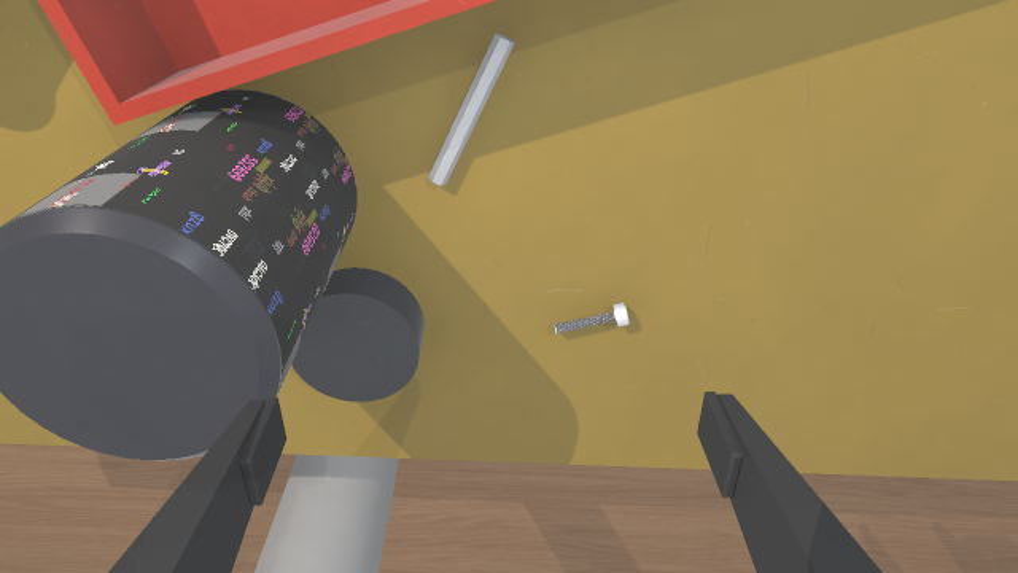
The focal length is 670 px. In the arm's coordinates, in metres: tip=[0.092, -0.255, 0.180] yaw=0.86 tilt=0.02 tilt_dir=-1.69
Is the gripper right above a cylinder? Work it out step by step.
Cylinder: at (361, 338)
Going straight down, the gripper lands at: (497, 130)
Gap right in the picture ≈ -0.054 m
Gap up in the picture ≈ -0.078 m
Picture right, in the arm's axes = (cos(yaw), sin(yaw)) = (cos(0.86), sin(0.86)) = (0.652, 0.758)
Picture up, in the arm's axes = (-sin(yaw), cos(yaw)) = (-0.758, 0.652)
Move = gap right * picture right + gap up * picture up = -0.054 * (0.652, 0.758) + (-0.078) * (-0.758, 0.652) = (0.024, -0.092) m
Goal = tip + move = (0.092, -0.255) + (0.024, -0.092) = (0.116, -0.347) m
Distance to move = sqrt(0.024^2 + (-0.092)^2) = 0.095 m
Lined up (within 0.02 m)? 0.095 >= 0.02, so no
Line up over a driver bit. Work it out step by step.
Driver bit: at (471, 109)
Going straight down, the gripper lands at: (497, 130)
Gap right in the picture ≈ -0.009 m
Gap up in the picture ≈ 0.009 m
Picture right, in the arm's axes = (cos(yaw), sin(yaw)) = (cos(0.86), sin(0.86)) = (0.652, 0.758)
Picture up, in the arm's axes = (-sin(yaw), cos(yaw)) = (-0.758, 0.652)
Move = gap right * picture right + gap up * picture up = -0.009 * (0.652, 0.758) + 0.009 * (-0.758, 0.652) = (-0.013, -0.001) m
Goal = tip + move = (0.092, -0.255) + (-0.013, -0.001) = (0.079, -0.256) m
Distance to move = sqrt((-0.013)^2 + (-0.001)^2) = 0.013 m
Lined up already (within 0.02 m)? 0.013 < 0.02, so yes
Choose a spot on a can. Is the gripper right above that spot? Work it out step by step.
Can: at (174, 277)
Going straight down, the gripper lands at: (497, 130)
Gap right in the picture ≈ -0.072 m
Gap up in the picture ≈ 0.000 m
Picture right, in the arm's axes = (cos(yaw), sin(yaw)) = (cos(0.86), sin(0.86)) = (0.652, 0.758)
Picture up, in the arm's axes = (-sin(yaw), cos(yaw)) = (-0.758, 0.652)
Move = gap right * picture right + gap up * picture up = -0.072 * (0.652, 0.758) + 0.000 * (-0.758, 0.652) = (-0.047, -0.055) m
Goal = tip + move = (0.092, -0.255) + (-0.047, -0.055) = (0.045, -0.310) m
Distance to move = sqrt((-0.047)^2 + (-0.055)^2) = 0.072 m
Lined up (within 0.02 m)? 0.072 >= 0.02, so no
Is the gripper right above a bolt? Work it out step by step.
Bolt: at (595, 320)
Going straight down, the gripper lands at: (497, 130)
Gap right in the picture ≈ 0.040 m
Gap up in the picture ≈ -0.079 m
Picture right, in the arm's axes = (cos(yaw), sin(yaw)) = (cos(0.86), sin(0.86)) = (0.652, 0.758)
Picture up, in the arm's axes = (-sin(yaw), cos(yaw)) = (-0.758, 0.652)
Move = gap right * picture right + gap up * picture up = 0.040 * (0.652, 0.758) + (-0.079) * (-0.758, 0.652) = (0.086, -0.021) m
Goal = tip + move = (0.092, -0.255) + (0.086, -0.021) = (0.178, -0.276) m
Distance to move = sqrt(0.086^2 + (-0.021)^2) = 0.089 m
Lined up (within 0.02 m)? 0.089 >= 0.02, so no
